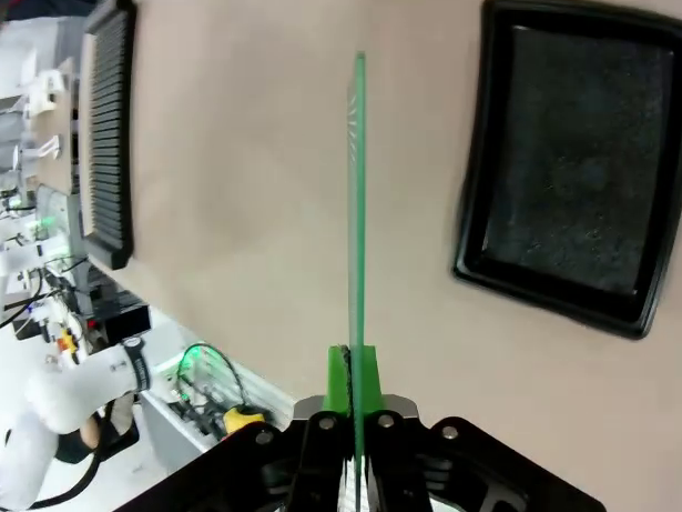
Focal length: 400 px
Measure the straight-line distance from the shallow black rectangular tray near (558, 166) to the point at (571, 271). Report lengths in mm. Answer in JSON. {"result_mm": 67}
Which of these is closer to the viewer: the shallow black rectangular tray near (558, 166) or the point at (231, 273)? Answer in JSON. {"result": "shallow black rectangular tray near (558, 166)"}
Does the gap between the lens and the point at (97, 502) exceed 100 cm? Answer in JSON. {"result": true}
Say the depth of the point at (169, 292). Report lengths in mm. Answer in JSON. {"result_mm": 582}
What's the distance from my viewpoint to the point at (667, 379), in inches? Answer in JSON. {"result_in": 7.7}
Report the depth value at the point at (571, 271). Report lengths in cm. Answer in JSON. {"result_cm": 22.4}
